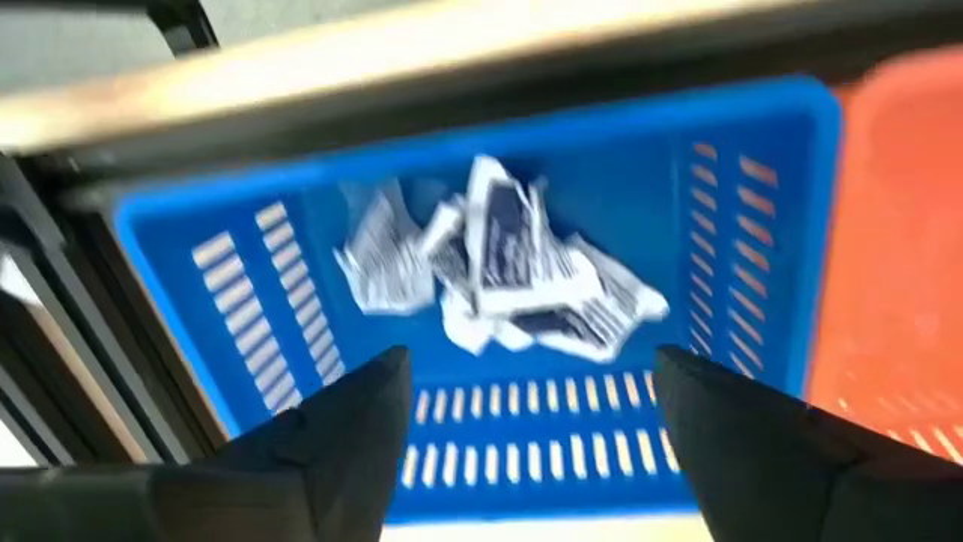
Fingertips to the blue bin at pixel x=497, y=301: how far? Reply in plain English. Distance from the fingertips to the blue bin at pixel x=497, y=301: 4.9 centimeters.
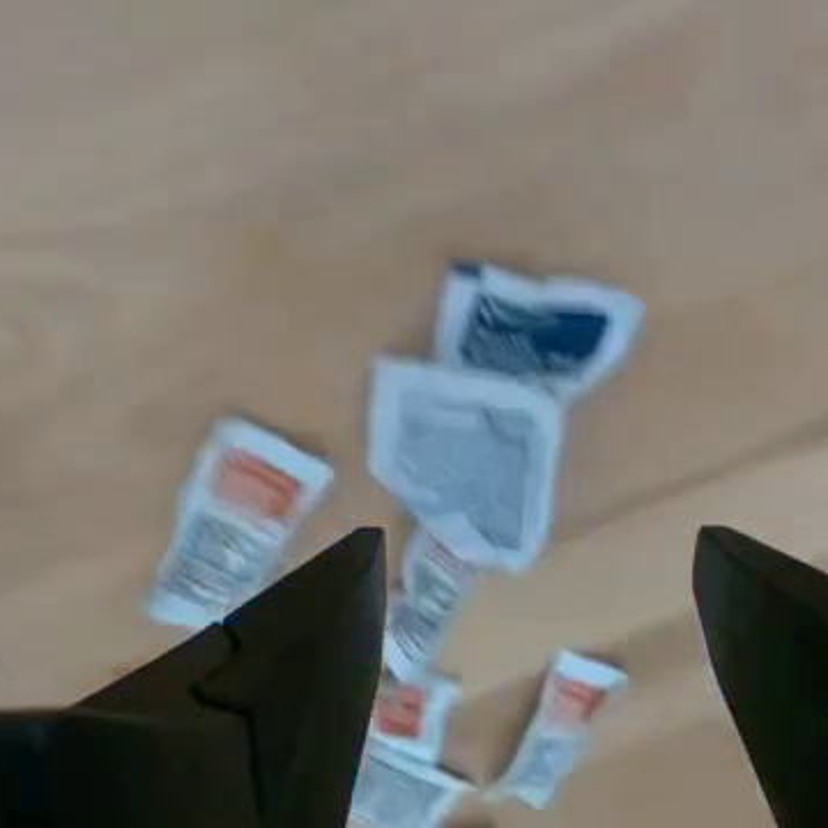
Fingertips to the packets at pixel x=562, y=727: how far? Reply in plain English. Distance from the fingertips to the packets at pixel x=562, y=727: 14.6 centimeters.
